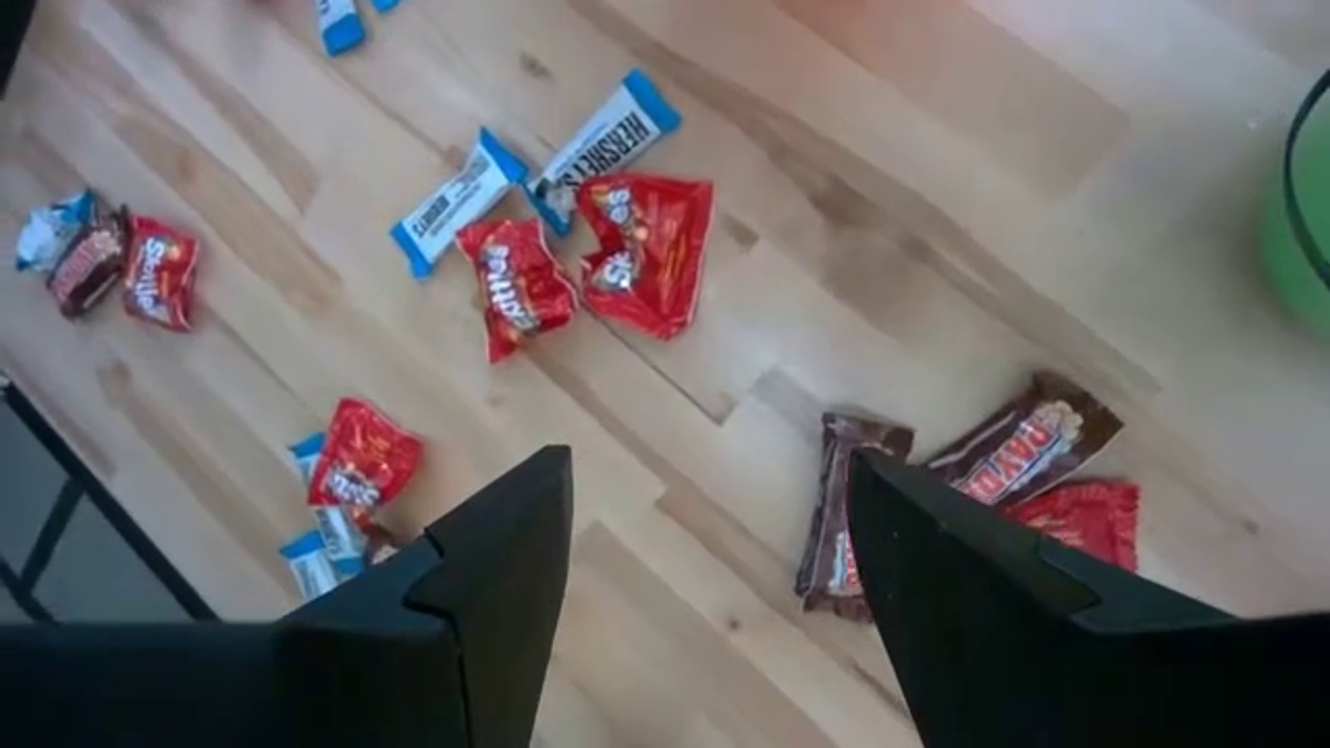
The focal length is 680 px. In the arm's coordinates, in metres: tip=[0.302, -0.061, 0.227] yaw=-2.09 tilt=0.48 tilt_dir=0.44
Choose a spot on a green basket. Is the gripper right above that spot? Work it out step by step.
Green basket: pixel (1295, 239)
Spot straight below the gripper: (874, 370)
Offset right in the picture ≈ 0.142 m
Offset up in the picture ≈ 0.054 m
Picture right, in the arm's axes = (cos(yaw), sin(yaw)) = (cos(-2.09), sin(-2.09)) = (-0.496, -0.868)
Picture up, in the arm's axes = (-sin(yaw), cos(yaw)) = (0.868, -0.496)
Move = offset right × picture right + offset up × picture up = 0.142 × (-0.496, -0.868) + 0.054 × (0.868, -0.496) = (-0.024, -0.150) m
New position = tip + move = (0.302, -0.061) + (-0.024, -0.150) = (0.278, -0.211) m
Distance to move = √((-0.024)² + (-0.150)²) = 0.152 m
Lined up (within 0.02 m)? 0.152 ≥ 0.02, so no
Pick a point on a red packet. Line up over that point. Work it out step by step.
Red packet: pixel (649, 210)
Spot straight below the gripper: (874, 370)
Offset right in the picture ≈ -0.105 m
Offset up in the picture ≈ 0.076 m
Picture right, in the arm's axes = (cos(yaw), sin(yaw)) = (cos(-2.09), sin(-2.09)) = (-0.496, -0.868)
Picture up, in the arm's axes = (-sin(yaw), cos(yaw)) = (0.868, -0.496)
Move = offset right × picture right + offset up × picture up = -0.105 × (-0.496, -0.868) + 0.076 × (0.868, -0.496) = (0.118, 0.053) m
New position = tip + move = (0.302, -0.061) + (0.118, 0.053) = (0.420, -0.008) m
Distance to move = √(0.118² + 0.053²) = 0.129 m
Already lined up (within 0.02 m)? 0.129 ≥ 0.02, so no
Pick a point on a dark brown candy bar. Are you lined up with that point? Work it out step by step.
Dark brown candy bar: pixel (1050, 429)
Spot straight below the gripper: (874, 370)
Offset right in the picture ≈ 0.072 m
Offset up in the picture ≈ -0.020 m
Picture right, in the arm's axes = (cos(yaw), sin(yaw)) = (cos(-2.09), sin(-2.09)) = (-0.496, -0.868)
Picture up, in the arm's axes = (-sin(yaw), cos(yaw)) = (0.868, -0.496)
Move = offset right × picture right + offset up × picture up = 0.072 × (-0.496, -0.868) + (-0.020) × (0.868, -0.496) = (-0.053, -0.053) m
New position = tip + move = (0.302, -0.061) + (-0.053, -0.053) = (0.249, -0.114) m
Distance to move = √((-0.053)² + (-0.053)²) = 0.075 m
Lined up (within 0.02 m)? 0.075 ≥ 0.02, so no
